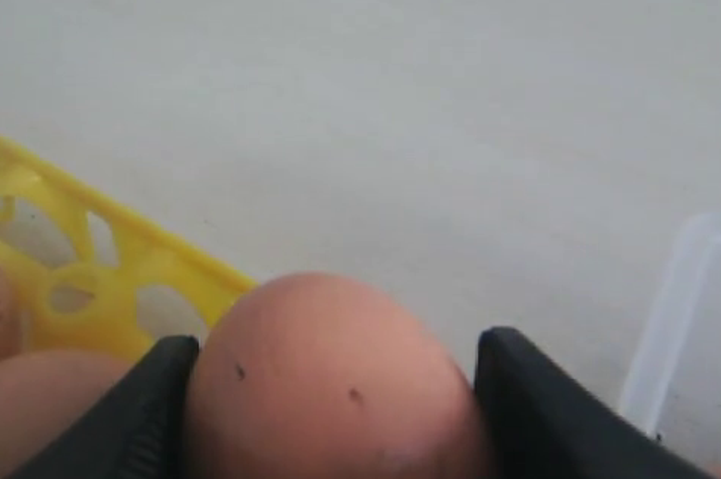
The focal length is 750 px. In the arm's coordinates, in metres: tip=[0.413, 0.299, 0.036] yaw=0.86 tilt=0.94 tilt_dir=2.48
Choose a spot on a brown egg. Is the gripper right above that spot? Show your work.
Brown egg: pixel (336, 440)
Going straight down, the gripper lands at: (338, 389)
Error right in the image ≈ 0.000 m
Error up in the image ≈ -0.016 m
Image right, in the arm's axes = (cos(yaw), sin(yaw)) = (cos(0.86), sin(0.86)) = (0.652, 0.758)
Image up, in the arm's axes = (-sin(yaw), cos(yaw)) = (-0.758, 0.652)
Move = error right × image right + error up × image up = 0.000 × (0.652, 0.758) + (-0.016) × (-0.758, 0.652) = (0.012, -0.010) m
New position = tip + move = (0.413, 0.299) + (0.012, -0.010) = (0.425, 0.289) m
Length of the move = √(0.012² + (-0.010)²) = 0.016 m
Lined up (within 0.02 m)? 0.016 < 0.02, so yes
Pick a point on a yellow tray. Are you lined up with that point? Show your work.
Yellow tray: pixel (35, 225)
Going straight down, the gripper lands at: (338, 389)
Error right in the image ≈ -0.085 m
Error up in the image ≈ 0.064 m
Image right, in the arm's axes = (cos(yaw), sin(yaw)) = (cos(0.86), sin(0.86)) = (0.652, 0.758)
Image up, in the arm's axes = (-sin(yaw), cos(yaw)) = (-0.758, 0.652)
Move = error right × image right + error up × image up = -0.085 × (0.652, 0.758) + 0.064 × (-0.758, 0.652) = (-0.104, -0.023) m
New position = tip + move = (0.413, 0.299) + (-0.104, -0.023) = (0.309, 0.276) m
Length of the move = √((-0.104)² + (-0.023)²) = 0.107 m
Lined up (within 0.02 m)? 0.107 ≥ 0.02, so no
